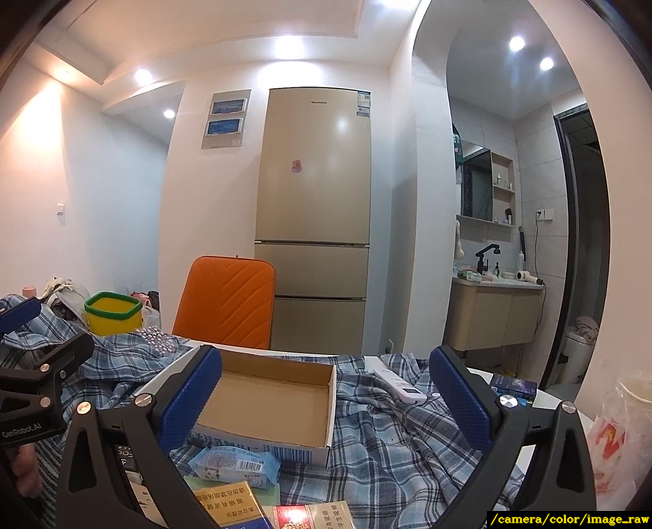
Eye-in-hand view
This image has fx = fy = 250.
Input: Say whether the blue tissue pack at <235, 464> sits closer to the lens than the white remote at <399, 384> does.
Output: yes
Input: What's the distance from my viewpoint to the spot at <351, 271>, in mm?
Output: 1129
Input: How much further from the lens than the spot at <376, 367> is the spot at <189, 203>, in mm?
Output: 1088
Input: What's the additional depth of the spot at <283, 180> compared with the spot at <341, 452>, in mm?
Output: 843
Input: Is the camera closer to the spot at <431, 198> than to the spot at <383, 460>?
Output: no
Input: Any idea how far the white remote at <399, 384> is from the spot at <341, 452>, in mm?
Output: 151
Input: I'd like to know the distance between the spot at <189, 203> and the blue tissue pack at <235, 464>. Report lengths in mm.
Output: 1783
